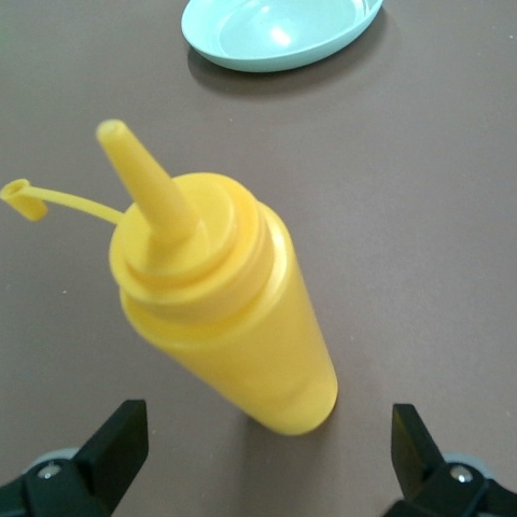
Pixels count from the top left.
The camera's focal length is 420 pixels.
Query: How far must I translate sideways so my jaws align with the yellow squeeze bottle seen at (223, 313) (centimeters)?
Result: About 0.7 cm left, I think.
